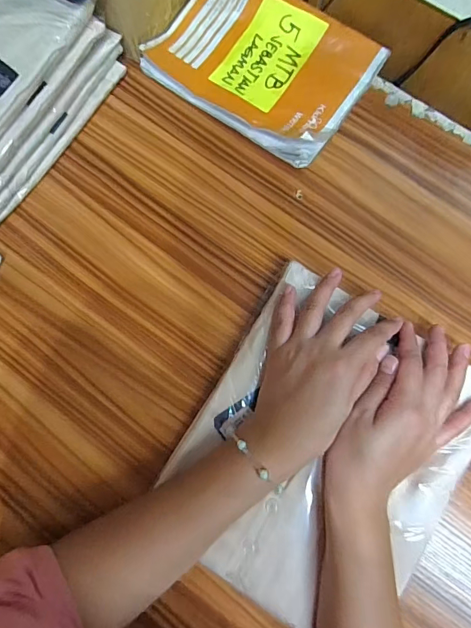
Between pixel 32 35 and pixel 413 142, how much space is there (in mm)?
353

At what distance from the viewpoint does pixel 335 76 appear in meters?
0.396

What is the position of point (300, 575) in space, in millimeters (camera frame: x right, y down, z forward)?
(50, 203, 330)

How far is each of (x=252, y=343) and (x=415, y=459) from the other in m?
0.149

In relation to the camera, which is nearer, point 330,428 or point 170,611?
point 330,428

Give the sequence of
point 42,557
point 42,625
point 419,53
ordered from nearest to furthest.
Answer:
point 42,625
point 42,557
point 419,53

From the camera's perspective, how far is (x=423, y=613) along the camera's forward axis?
34.1 cm

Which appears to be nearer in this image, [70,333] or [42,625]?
[42,625]

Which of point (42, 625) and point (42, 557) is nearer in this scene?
point (42, 625)

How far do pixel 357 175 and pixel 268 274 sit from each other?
13.1 centimetres

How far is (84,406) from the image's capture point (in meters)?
0.372

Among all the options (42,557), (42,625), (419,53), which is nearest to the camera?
(42,625)

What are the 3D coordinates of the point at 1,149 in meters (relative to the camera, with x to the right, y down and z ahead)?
(-0.199, -0.140, 0.338)

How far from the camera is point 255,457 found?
0.308 m

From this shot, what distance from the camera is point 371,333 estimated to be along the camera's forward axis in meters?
0.320

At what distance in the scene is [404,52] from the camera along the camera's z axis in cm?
38.7

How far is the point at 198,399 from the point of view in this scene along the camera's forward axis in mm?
372

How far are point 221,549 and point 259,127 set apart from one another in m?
0.375

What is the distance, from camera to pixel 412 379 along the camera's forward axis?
0.311 m

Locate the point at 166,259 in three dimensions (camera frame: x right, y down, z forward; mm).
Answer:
(-66, -52, 389)

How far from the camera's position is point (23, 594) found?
26.4 cm

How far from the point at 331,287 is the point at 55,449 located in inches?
11.07

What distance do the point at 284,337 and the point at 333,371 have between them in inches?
2.02
